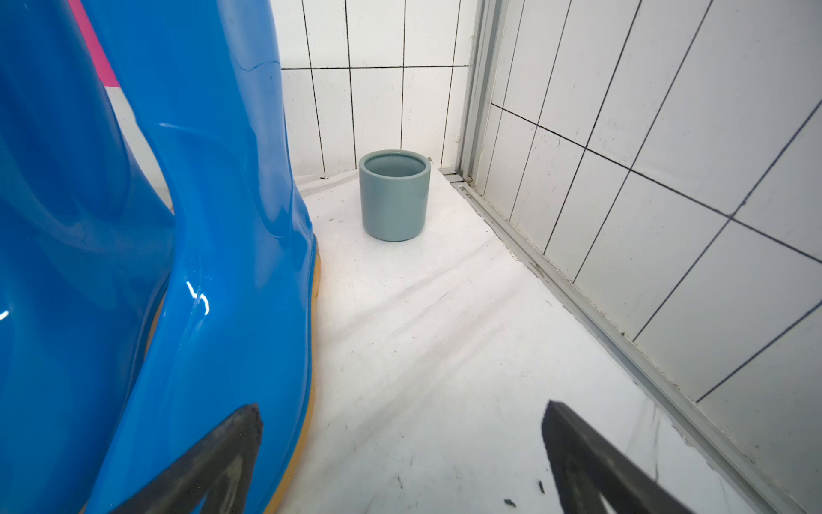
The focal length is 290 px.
1. is the grey-blue cup on the gripper's right side
Return a boolean.
false
2. Tell me the along-axis distance from the gripper's tips to the grey-blue cup.
about 0.220m
3. wrist camera vertical offset from the gripper axis to the grey-blue cup
0.025m up
